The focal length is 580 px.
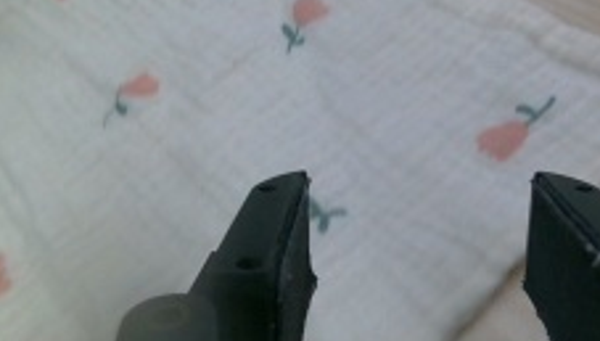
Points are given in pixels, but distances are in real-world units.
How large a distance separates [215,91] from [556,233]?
0.521 feet

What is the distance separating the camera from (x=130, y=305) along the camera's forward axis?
0.592 feet

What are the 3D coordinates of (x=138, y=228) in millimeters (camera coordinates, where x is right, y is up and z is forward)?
(-52, -19, 196)

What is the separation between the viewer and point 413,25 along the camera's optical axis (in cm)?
21.0

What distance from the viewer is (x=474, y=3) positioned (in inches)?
8.16

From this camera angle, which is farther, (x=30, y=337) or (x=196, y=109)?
(x=196, y=109)

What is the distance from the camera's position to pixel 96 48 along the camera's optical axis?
10.09 inches

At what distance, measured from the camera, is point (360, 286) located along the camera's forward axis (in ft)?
0.528

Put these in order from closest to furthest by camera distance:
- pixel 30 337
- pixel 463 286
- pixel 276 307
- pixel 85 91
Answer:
pixel 276 307 < pixel 463 286 < pixel 30 337 < pixel 85 91

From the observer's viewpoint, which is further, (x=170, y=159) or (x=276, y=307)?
(x=170, y=159)

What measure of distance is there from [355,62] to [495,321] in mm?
106

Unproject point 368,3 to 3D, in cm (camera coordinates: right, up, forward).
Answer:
(2.7, 6.5, 22.3)

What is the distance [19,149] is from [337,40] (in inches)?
5.06

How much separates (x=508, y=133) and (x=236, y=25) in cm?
12.1

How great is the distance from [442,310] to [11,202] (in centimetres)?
15.9

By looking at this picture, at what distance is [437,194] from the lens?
0.556 ft

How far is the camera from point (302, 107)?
204mm

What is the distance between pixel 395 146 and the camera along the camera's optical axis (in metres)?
0.183

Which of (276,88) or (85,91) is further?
(85,91)

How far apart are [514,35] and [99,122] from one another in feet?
0.515

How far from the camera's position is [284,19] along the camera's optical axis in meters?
0.232

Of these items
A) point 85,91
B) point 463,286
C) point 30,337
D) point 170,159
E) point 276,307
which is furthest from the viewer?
point 85,91

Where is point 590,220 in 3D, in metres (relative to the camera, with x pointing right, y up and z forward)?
(0.042, -0.007, 0.078)
